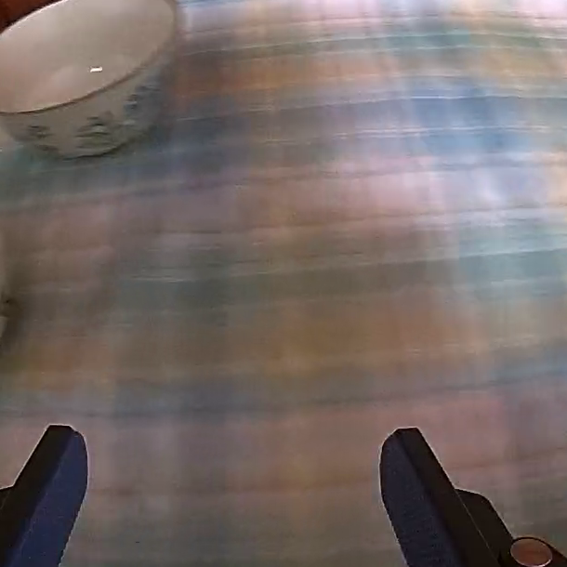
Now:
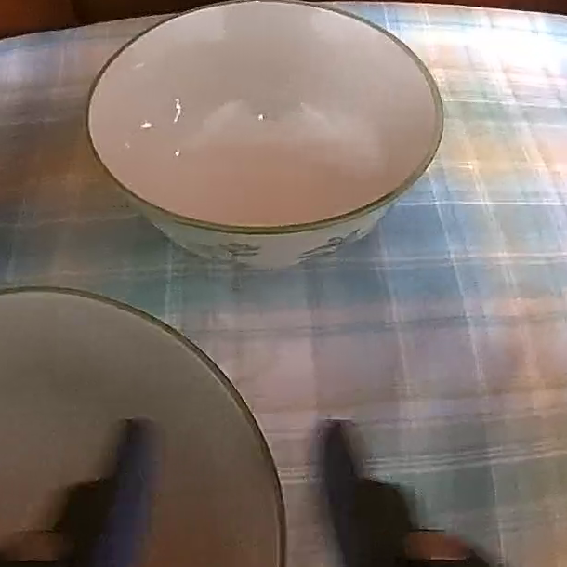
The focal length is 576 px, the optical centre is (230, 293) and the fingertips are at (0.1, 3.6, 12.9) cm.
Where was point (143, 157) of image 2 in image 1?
[7, 98]
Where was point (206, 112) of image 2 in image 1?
[51, 72]
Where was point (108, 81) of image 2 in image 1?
out of view
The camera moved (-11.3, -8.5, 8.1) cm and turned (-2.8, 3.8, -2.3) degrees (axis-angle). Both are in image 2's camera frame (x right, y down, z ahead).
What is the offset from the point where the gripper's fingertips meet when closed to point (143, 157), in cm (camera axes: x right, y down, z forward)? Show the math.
Same point in image 1: (7, 98)
Lens distortion: too large to triangulate
Depth by eye ≈ 21.0 cm
Right of the camera ≈ -3.3 cm
Down from the camera ≈ -5.1 cm
Offset = (right, down, depth) - fingertips = (-3.3, -5.1, 21.0) - (0.1, 3.6, 12.9) = (-3.4, -8.7, 8.1) cm
Between the fingers? no
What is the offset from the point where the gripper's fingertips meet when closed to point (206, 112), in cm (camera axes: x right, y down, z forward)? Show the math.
Same point in image 1: (51, 72)
Lens distortion: too large to triangulate
Depth by eye ≈ 23.3 cm
Right of the camera ≈ -1.0 cm
Down from the camera ≈ -7.6 cm
Offset = (right, down, depth) - fingertips = (-1.0, -7.6, 23.3) - (0.1, 3.6, 12.9) = (-1.1, -11.2, 10.4) cm
Between the fingers? no
